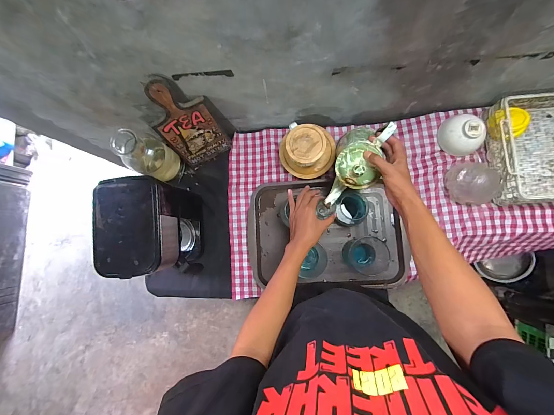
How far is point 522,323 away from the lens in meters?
1.188

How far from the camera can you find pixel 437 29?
0.428 meters

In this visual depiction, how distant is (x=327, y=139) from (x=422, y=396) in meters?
0.605

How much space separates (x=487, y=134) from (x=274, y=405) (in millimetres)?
799

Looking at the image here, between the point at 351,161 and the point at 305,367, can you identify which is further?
the point at 351,161

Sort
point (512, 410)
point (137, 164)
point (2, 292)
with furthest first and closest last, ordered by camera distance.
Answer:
point (2, 292) > point (137, 164) > point (512, 410)

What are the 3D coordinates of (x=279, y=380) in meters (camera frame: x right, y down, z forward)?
(0.003, 0.202, 0.294)

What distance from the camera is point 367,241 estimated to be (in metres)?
0.691

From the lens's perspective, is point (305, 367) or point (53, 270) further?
point (53, 270)

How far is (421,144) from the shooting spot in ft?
2.303

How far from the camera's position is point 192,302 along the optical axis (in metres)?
1.430

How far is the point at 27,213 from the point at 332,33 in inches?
81.68

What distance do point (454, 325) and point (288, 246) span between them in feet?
1.018

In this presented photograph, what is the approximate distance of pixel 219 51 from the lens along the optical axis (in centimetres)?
45.8

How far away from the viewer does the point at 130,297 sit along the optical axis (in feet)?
4.721

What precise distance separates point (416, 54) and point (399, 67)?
0.126ft

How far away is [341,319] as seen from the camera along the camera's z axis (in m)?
0.372

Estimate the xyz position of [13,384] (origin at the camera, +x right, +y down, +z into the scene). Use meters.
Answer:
(-1.466, 0.989, 1.407)

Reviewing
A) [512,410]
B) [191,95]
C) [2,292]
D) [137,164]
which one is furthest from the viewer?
[2,292]

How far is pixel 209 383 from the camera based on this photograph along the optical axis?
12.79 inches

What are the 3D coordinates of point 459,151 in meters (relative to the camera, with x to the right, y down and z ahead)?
(0.481, -0.148, 0.665)

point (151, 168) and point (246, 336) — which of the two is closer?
point (246, 336)

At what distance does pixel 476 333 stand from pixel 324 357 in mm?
192
